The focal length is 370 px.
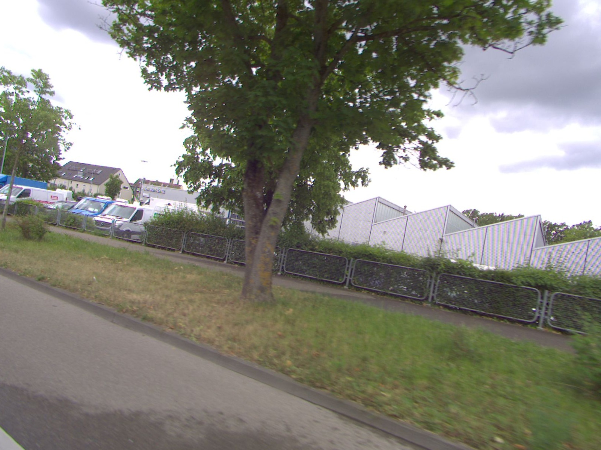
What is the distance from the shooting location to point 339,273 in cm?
1149

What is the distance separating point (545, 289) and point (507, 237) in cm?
3398

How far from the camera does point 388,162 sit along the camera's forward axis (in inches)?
367

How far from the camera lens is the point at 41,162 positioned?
43.7m

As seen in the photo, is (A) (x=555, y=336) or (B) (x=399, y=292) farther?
(B) (x=399, y=292)

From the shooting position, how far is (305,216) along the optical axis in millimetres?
14223

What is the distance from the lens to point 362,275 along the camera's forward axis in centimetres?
1144

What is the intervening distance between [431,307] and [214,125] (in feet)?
23.1

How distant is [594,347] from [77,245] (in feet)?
38.0

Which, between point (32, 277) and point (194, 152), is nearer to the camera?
point (32, 277)

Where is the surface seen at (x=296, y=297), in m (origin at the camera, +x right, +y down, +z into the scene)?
(-0.08, 1.37, 7.25)

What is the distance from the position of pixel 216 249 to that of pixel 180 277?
6263 millimetres

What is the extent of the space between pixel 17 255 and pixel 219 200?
6.92 meters

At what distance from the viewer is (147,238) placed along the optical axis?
16546 millimetres

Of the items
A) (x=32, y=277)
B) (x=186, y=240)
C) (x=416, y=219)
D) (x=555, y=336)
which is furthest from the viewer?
(x=416, y=219)

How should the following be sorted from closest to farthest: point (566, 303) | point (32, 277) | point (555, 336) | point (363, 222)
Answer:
point (32, 277) → point (555, 336) → point (566, 303) → point (363, 222)

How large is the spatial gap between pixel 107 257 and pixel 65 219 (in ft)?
48.6

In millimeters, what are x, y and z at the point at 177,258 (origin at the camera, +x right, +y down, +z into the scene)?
(-4318, 1123, 13130)

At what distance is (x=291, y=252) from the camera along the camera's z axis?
12.5m

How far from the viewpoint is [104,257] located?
9248 mm

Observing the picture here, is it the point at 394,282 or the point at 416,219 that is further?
the point at 416,219

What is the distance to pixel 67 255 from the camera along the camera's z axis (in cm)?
917

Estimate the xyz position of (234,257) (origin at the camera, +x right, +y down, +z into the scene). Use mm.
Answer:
(-2432, 1177, 13745)
